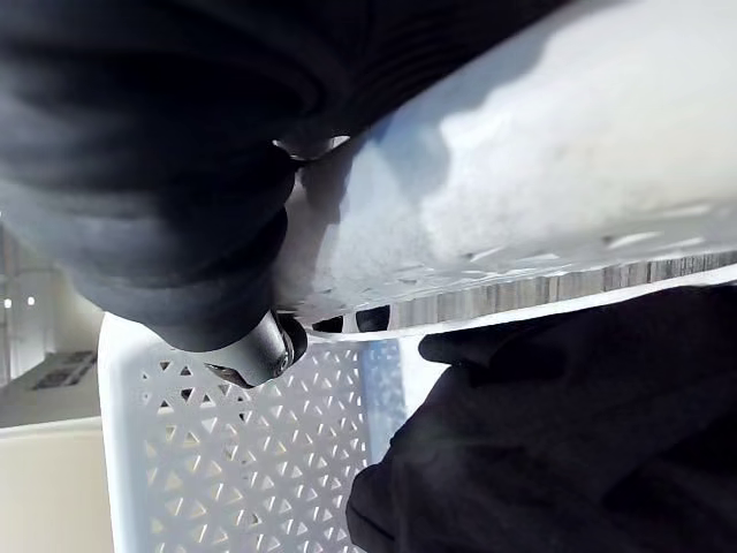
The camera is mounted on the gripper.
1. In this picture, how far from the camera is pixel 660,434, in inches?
5.3in
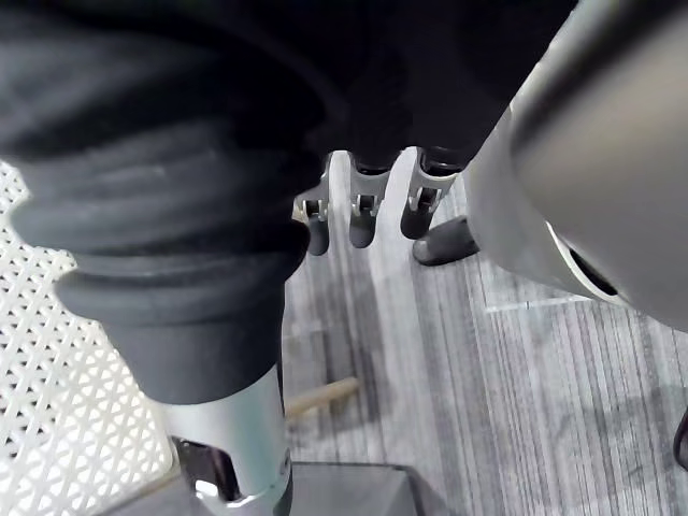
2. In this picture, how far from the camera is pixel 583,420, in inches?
19.5in
